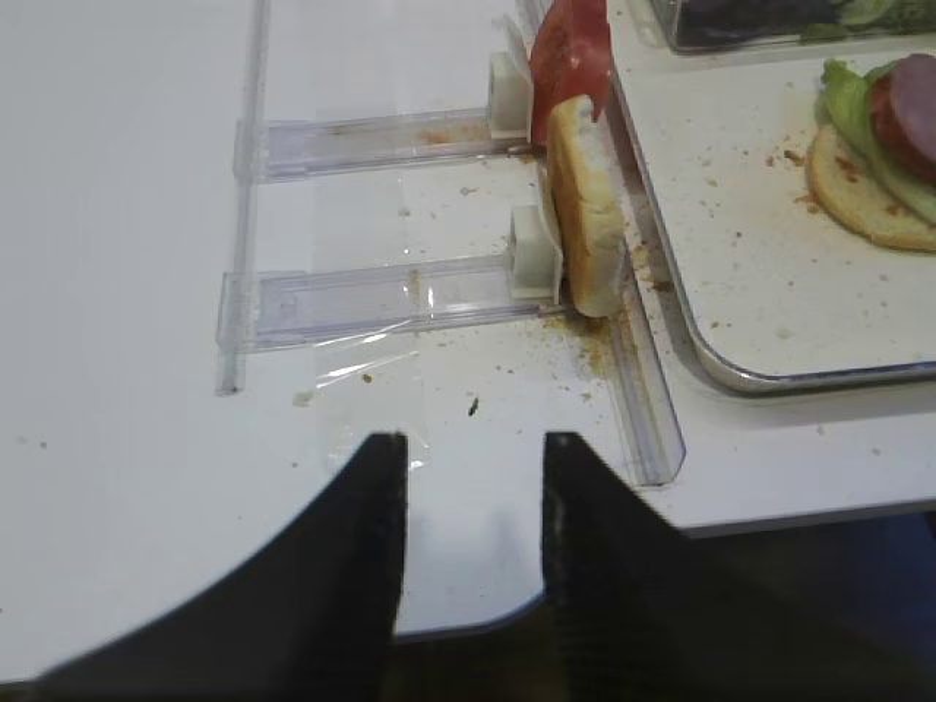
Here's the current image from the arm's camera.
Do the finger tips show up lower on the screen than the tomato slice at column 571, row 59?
Yes.

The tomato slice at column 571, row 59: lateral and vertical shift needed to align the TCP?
Right by 5 cm, up by 6 cm.

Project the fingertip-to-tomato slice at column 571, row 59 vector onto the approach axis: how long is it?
25 cm.

